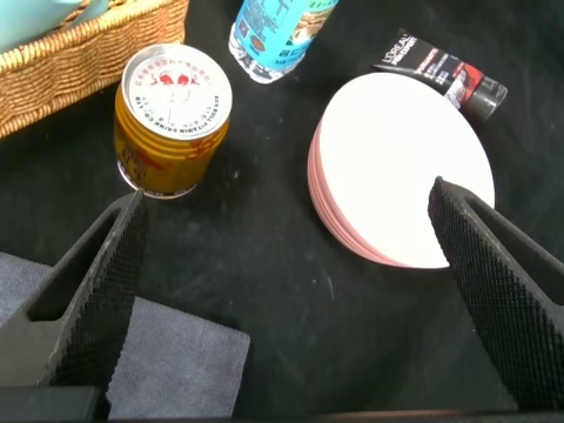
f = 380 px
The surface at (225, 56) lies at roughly 0.323 m from the camera.
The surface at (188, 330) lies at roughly 0.232 m from the camera.
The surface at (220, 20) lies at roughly 0.331 m from the camera.
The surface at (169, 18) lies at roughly 0.263 m from the camera.
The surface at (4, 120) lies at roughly 0.227 m from the camera.
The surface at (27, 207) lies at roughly 0.234 m from the camera.
